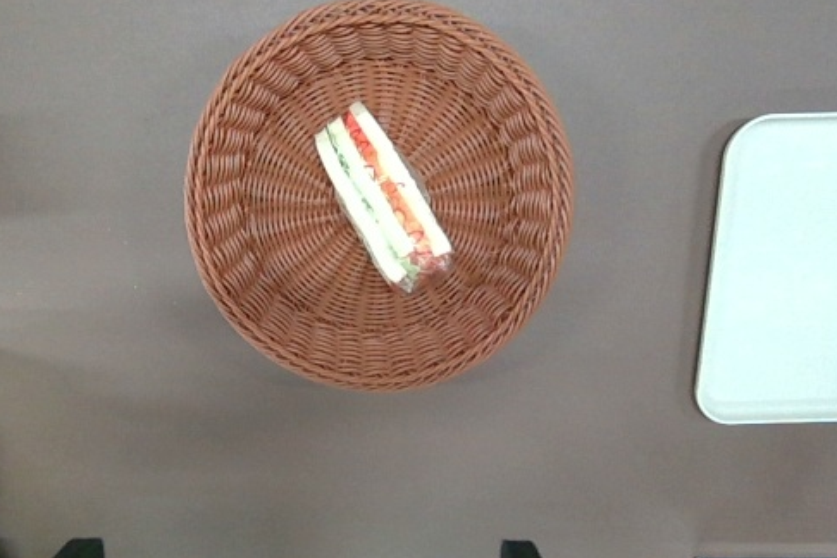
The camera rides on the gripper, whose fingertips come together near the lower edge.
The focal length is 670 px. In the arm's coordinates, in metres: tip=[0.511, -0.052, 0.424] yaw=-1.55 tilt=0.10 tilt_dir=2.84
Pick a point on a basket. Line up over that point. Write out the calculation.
Basket: at (290, 274)
Spot straight below the gripper: (355, 272)
Error right in the image ≈ -0.055 m
Error up in the image ≈ -0.002 m
Image right, in the arm's axes = (cos(yaw), sin(yaw)) = (cos(-1.55), sin(-1.55)) = (0.021, -1.000)
Image up, in the arm's axes = (-sin(yaw), cos(yaw)) = (1.000, 0.021)
Move = error right · image right + error up · image up = -0.055 · (0.021, -1.000) + (-0.002) · (1.000, 0.021) = (-0.003, 0.055) m
Goal = tip + move = (0.511, -0.052) + (-0.003, 0.055) = (0.508, 0.003) m
Length of the move = √((-0.003)² + 0.055²) = 0.055 m
Lined up to begin with (within 0.02 m)? 0.055 ≥ 0.02, so no
